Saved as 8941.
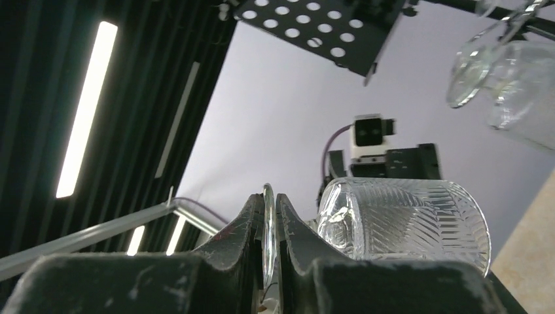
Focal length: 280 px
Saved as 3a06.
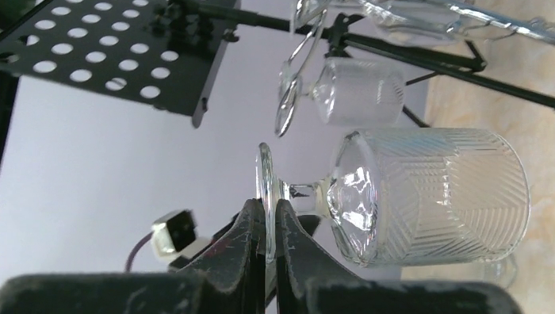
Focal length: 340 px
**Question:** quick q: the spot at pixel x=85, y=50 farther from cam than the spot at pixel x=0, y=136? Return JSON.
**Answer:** {"value": false}

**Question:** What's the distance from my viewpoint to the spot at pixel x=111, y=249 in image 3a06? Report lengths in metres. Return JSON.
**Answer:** {"value_m": 0.771}

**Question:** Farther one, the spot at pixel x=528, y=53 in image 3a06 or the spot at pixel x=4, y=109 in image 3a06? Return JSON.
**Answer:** {"value": "spot at pixel x=4, y=109 in image 3a06"}

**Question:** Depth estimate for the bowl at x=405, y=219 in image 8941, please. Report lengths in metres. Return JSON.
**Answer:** {"value_m": 0.137}

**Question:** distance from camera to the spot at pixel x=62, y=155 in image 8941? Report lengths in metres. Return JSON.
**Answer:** {"value_m": 1.746}

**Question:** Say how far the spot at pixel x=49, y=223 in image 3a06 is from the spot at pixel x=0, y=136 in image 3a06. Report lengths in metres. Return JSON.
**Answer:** {"value_m": 1.904}

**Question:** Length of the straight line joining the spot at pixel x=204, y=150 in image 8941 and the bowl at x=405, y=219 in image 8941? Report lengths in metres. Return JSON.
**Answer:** {"value_m": 0.917}

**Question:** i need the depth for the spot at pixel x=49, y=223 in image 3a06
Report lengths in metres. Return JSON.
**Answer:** {"value_m": 0.767}

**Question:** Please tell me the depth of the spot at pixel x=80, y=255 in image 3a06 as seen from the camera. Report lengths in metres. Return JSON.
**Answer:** {"value_m": 0.767}

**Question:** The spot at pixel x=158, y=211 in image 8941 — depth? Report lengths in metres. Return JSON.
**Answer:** {"value_m": 0.960}

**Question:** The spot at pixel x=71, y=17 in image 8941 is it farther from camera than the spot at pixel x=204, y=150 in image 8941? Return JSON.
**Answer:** {"value": true}

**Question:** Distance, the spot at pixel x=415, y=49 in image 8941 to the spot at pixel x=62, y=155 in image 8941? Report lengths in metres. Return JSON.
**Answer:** {"value_m": 2.000}

